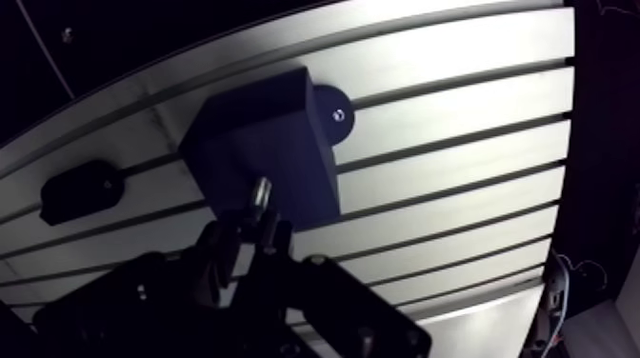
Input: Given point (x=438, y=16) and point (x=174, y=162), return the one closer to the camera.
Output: Looks like point (x=438, y=16).
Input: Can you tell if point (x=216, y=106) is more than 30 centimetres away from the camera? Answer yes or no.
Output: No.
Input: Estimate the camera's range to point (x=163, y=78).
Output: Looks like 23.4 centimetres.
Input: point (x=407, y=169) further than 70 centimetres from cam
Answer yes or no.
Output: No.
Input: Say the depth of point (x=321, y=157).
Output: Maybe 19.7 centimetres.
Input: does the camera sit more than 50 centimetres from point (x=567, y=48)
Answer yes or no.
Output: No.
